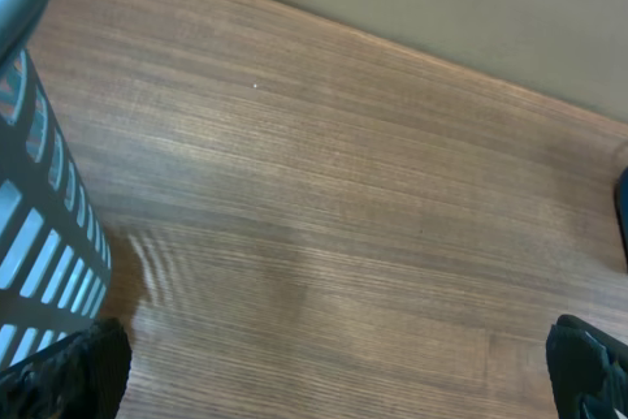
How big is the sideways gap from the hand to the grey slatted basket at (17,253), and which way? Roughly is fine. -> About 11 cm left, I think.
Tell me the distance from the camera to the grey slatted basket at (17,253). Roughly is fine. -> Depth: 14 cm.
